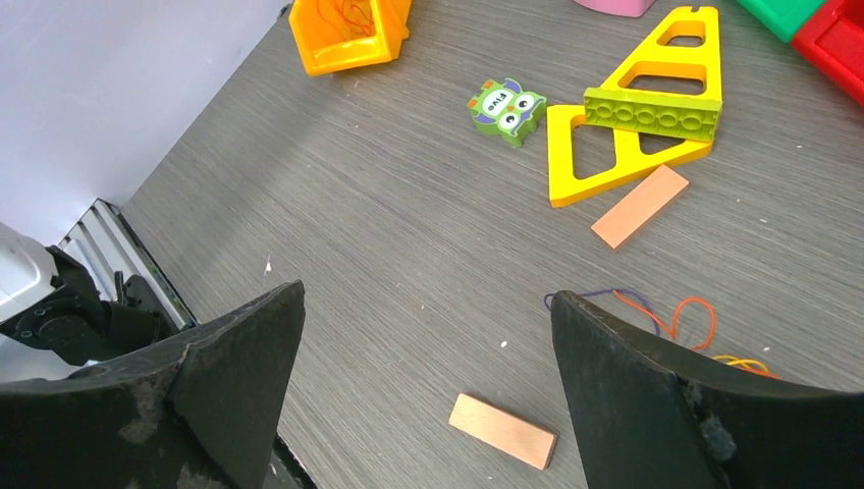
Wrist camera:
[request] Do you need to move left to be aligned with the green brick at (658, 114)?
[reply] No
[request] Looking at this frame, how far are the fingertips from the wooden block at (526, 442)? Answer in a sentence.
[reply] The fingertips are 207 millimeters from the wooden block at (526, 442).
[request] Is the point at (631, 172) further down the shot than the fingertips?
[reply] No.
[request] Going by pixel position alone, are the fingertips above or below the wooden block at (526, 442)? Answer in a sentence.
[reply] The fingertips appear above the wooden block at (526, 442) in the photo.
